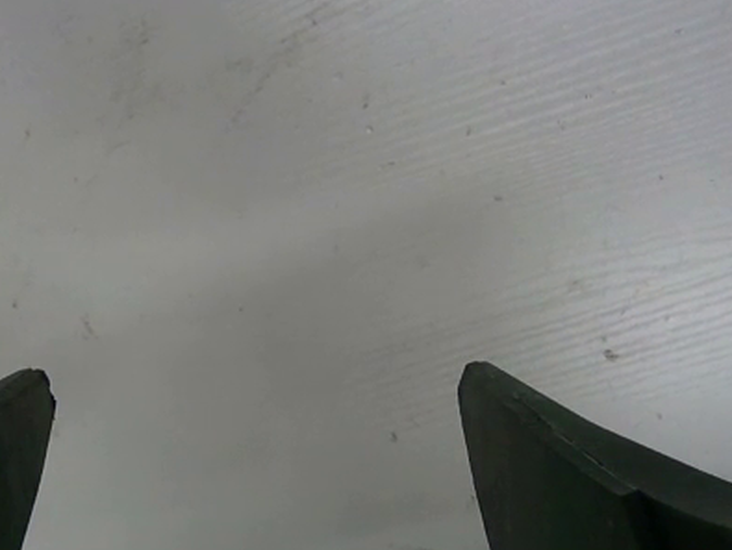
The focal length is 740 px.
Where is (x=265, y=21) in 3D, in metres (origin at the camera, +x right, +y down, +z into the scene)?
(-0.036, -0.090, 0.259)

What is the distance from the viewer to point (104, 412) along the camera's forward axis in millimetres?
305

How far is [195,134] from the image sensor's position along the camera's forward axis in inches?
10.67

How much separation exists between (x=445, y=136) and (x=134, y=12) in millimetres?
122

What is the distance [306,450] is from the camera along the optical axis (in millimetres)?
303

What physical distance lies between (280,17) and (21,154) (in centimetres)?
11.6

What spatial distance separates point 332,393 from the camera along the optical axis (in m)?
0.295

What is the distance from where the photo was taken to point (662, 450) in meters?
0.291

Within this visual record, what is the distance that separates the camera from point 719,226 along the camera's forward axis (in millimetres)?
268

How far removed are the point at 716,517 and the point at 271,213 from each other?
220 millimetres

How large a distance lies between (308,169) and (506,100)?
0.241 ft

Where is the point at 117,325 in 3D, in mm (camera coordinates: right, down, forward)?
(-103, 21, 294)

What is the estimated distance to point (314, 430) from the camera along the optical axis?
300 mm

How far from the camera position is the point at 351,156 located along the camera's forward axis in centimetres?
27.0

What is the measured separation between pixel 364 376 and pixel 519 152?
10.3cm

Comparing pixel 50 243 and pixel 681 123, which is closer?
pixel 681 123

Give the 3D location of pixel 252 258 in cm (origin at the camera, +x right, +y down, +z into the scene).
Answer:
(-4.4, -0.6, 28.2)

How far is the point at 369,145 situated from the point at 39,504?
221 millimetres

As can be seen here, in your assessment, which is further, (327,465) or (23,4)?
(327,465)

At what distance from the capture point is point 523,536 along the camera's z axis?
0.374 ft

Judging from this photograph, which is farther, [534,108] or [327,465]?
[327,465]
